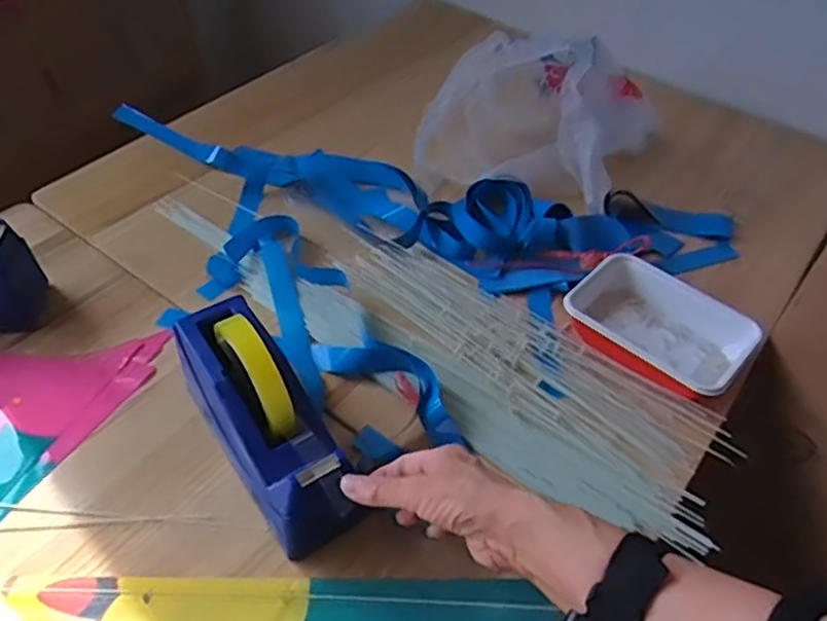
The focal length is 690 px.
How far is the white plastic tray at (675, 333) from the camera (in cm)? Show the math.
Endpoints: (576, 284), (741, 373)
Real span ≈ 18.7 cm
Span in the image = √((741 - 576)² + (373 - 284)²) = 187 px
Depth = focal length · real span / span in the image = 690 · 18.7 / 187 = 69.0 cm
